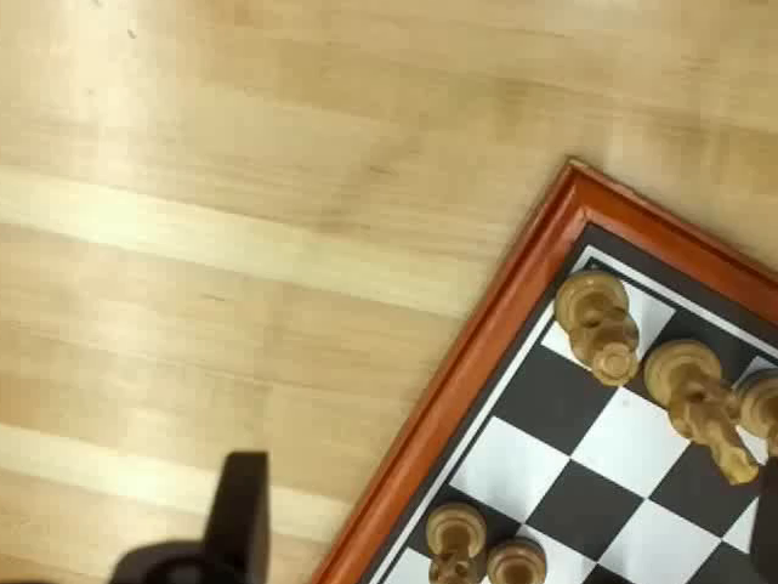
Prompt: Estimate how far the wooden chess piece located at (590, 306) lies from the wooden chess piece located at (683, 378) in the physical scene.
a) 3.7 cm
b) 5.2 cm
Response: b

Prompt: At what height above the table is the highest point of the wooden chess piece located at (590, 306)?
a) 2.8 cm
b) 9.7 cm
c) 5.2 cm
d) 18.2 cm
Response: b

